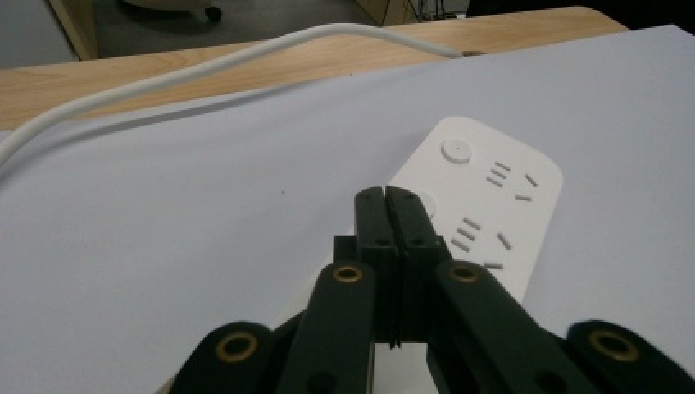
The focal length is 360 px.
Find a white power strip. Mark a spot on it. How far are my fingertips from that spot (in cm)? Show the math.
Where the fingertips would meet: pixel (378, 220), depth ~ 11.4 cm
White power strip: pixel (486, 183), depth ~ 16.2 cm
Forward = object depth - fingertip depth = 16.2 - 11.4 = 4.8 cm
Right of the fingertips ~ 5.3 cm
Down from the fingertips ~ -1.4 cm
Distance = sqrt(forward**2 + right**2 + down**2) = sqrt(4.8**2 + 5.3**2 + (-1.4)**2) = 7.3 cm
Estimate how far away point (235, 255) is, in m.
0.16
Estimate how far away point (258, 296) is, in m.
0.15
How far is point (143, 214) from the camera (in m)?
0.17
